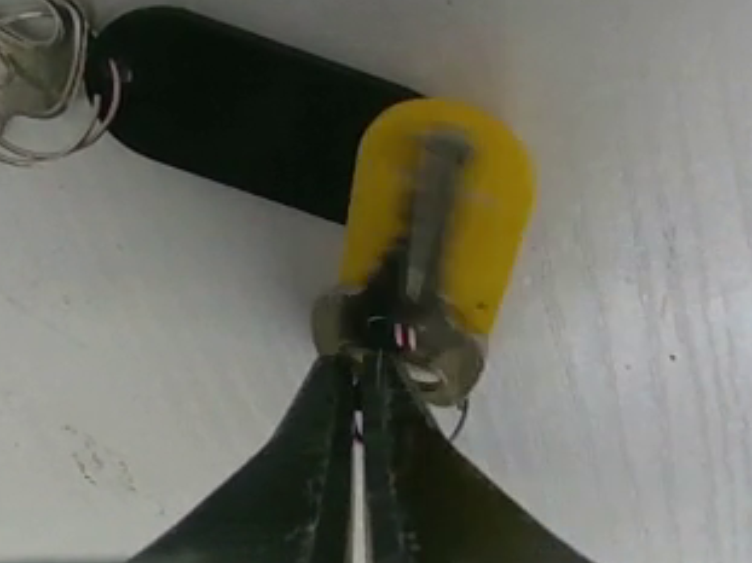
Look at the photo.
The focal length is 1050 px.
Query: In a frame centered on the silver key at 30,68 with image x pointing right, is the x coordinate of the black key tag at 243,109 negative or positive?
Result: Positive.
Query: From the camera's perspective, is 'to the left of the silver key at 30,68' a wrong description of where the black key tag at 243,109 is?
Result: Yes.
